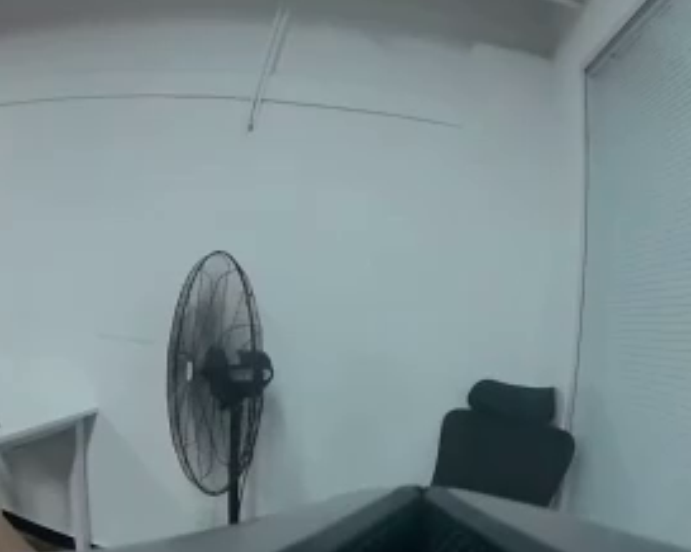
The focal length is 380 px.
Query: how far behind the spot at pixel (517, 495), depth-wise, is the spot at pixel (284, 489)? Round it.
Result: Approx. 0.4 m
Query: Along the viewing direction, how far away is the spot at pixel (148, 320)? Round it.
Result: Approx. 1.6 m
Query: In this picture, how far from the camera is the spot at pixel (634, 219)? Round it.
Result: Approx. 0.9 m
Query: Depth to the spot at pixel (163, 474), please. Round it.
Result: Approx. 1.5 m
